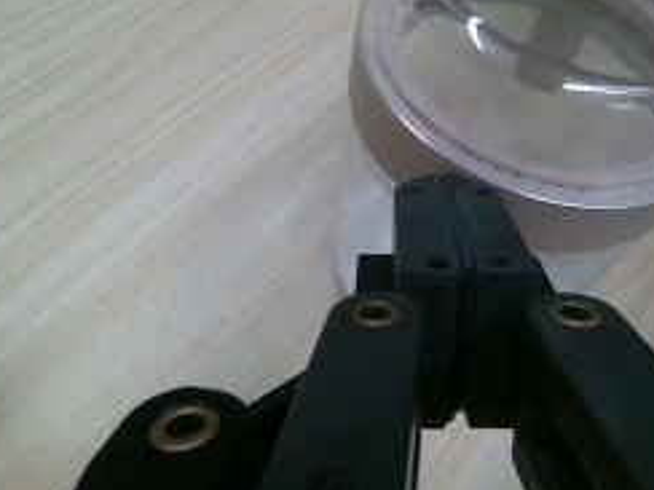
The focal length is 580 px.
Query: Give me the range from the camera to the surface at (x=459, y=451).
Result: About 0.167 meters
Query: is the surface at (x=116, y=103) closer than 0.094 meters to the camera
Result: Nope
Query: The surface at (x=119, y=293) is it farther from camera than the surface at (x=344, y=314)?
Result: Yep
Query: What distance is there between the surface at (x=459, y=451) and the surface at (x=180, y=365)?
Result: About 0.085 meters
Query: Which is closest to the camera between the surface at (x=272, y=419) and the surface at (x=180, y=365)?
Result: The surface at (x=272, y=419)
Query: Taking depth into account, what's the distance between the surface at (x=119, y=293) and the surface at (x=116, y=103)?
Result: About 0.078 meters
